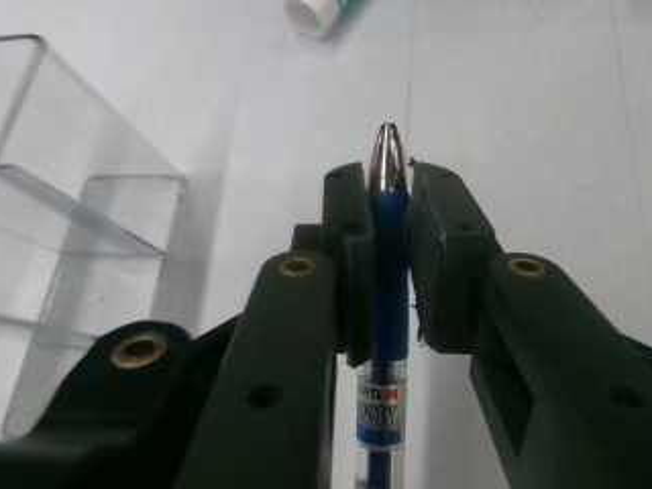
> Depth to the blue pen at (388, 261), please.
roughly 10.1 centimeters
> distance from camera to the spot at pixel (443, 129)?
roughly 19.4 centimeters
> Camera distance of the organizer at (37, 204)?
roughly 13.9 centimeters
> what is distance of the spot at pixel (229, 115) to the camera
roughly 22.6 centimeters
> Find the distance between the spot at pixel (243, 386) and the camera.
roughly 5.6 centimeters
